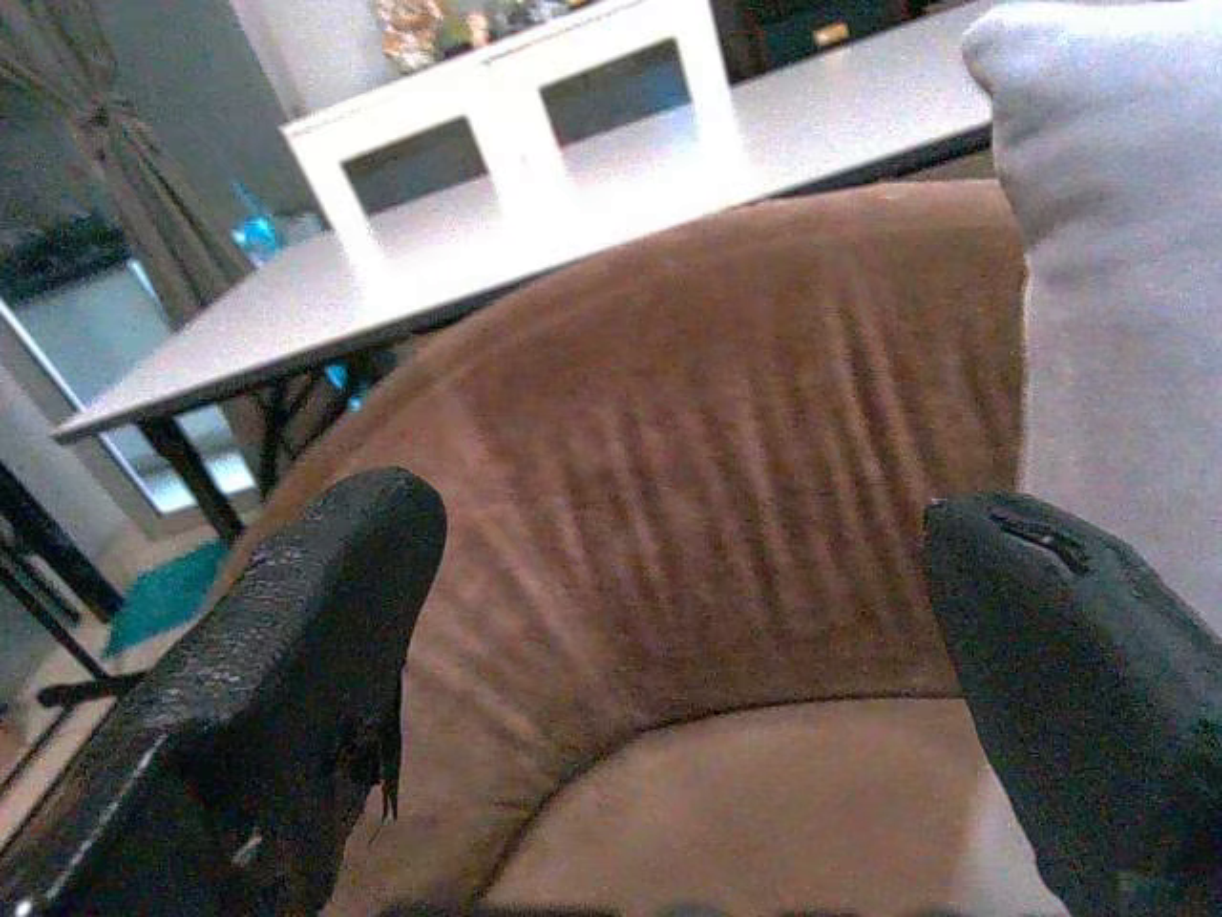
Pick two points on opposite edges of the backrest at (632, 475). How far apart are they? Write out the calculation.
Actual size ≈ 38.3 cm
Endpoints: (550, 278), (730, 707)
Size in pixels = sqrt((730 - 550)^2 + (707 - 278)^2) = 465 px
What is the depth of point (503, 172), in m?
1.176
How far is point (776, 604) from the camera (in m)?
0.595
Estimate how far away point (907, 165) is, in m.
0.653
